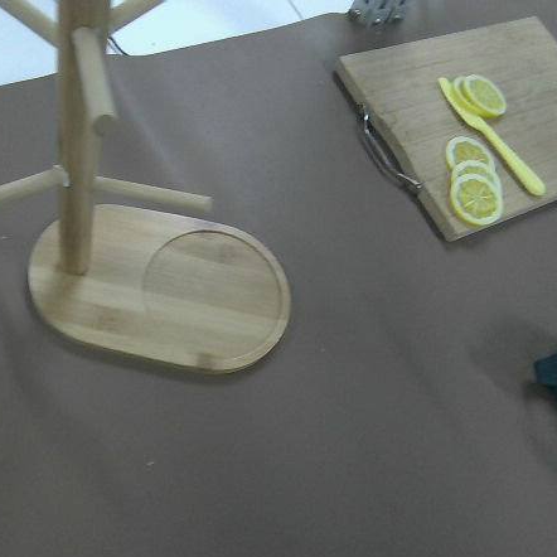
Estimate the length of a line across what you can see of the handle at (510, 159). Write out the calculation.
Actual size ≈ 9.6 cm
Edge pixels: (480, 128), (542, 193)
Size in pixels = √((542 - 480)² + (193 - 128)²) = 90 px
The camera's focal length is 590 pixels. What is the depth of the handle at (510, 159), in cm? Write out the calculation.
Depth = focal length × actual size / size in pixels = 590 × 9.6 / 90 = 62.9 cm
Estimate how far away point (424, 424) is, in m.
0.498
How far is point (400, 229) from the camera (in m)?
0.582
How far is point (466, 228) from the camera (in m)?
0.580
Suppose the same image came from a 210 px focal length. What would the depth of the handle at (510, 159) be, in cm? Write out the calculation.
Depth = focal length × actual size / size in pixels = 210 × 9.6 / 90 = 22.4 cm
